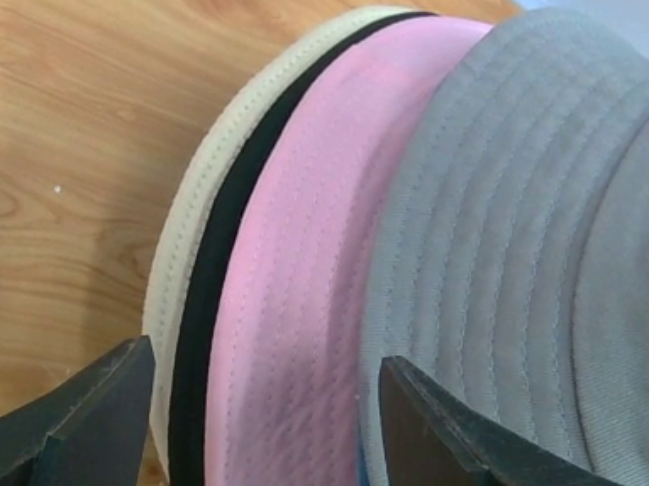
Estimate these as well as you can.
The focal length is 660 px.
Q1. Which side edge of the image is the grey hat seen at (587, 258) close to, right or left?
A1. Right.

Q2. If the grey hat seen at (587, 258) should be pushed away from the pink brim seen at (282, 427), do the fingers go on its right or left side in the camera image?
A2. Left.

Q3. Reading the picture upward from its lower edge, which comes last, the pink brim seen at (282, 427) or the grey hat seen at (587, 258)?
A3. The grey hat.

